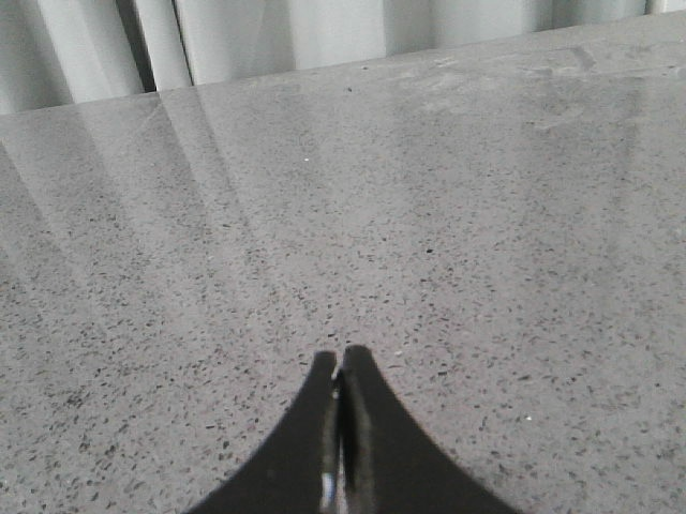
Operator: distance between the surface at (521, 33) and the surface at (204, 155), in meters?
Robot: 0.408
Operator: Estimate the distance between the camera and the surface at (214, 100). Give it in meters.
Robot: 0.556
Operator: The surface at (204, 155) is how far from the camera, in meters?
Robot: 0.426
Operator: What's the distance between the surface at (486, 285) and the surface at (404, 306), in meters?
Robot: 0.038
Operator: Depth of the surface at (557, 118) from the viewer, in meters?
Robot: 0.383
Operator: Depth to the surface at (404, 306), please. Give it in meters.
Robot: 0.230
